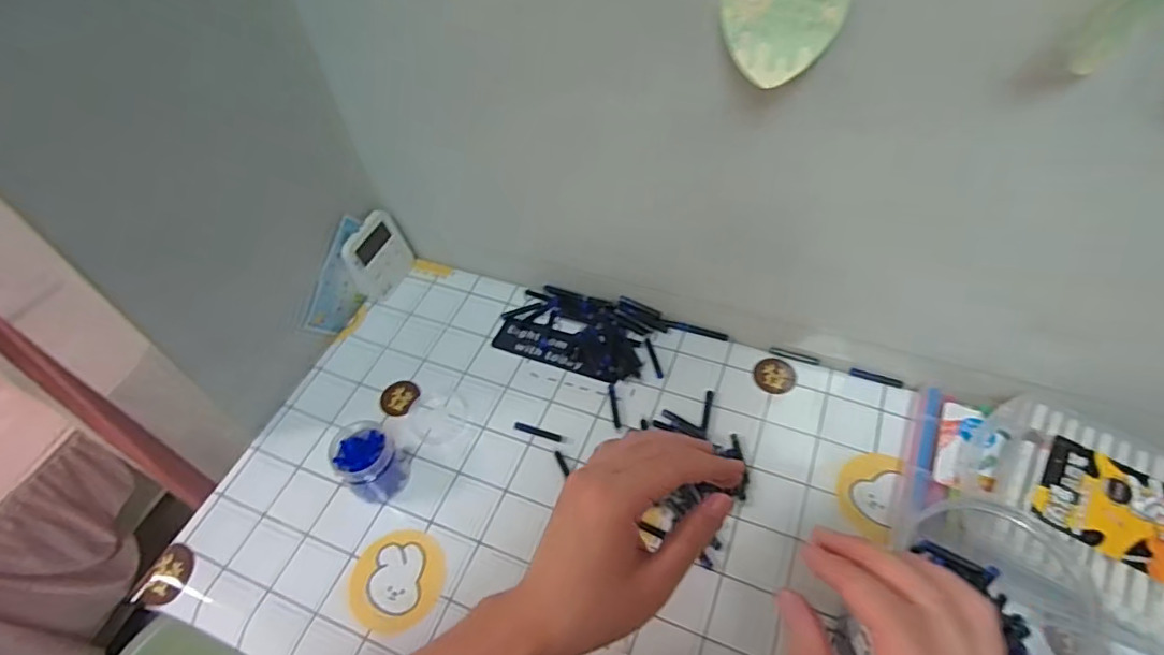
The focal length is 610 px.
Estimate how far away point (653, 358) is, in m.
0.605
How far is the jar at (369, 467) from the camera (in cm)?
52.6
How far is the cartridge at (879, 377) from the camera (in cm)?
57.3
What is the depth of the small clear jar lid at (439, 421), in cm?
58.3
